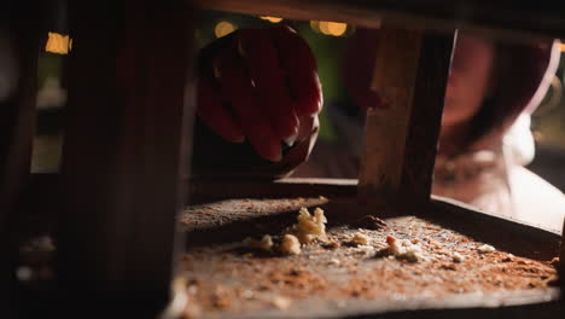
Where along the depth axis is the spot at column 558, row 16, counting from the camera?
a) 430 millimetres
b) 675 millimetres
a
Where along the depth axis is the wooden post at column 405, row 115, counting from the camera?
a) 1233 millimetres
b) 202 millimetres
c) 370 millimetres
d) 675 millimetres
d
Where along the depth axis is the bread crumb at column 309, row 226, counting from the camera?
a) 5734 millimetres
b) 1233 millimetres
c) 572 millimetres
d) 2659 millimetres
c
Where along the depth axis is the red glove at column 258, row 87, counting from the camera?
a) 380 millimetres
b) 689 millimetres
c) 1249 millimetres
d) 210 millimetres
b
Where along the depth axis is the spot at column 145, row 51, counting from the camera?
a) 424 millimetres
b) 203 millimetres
a
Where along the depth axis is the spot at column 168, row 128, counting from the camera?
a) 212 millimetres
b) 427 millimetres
b
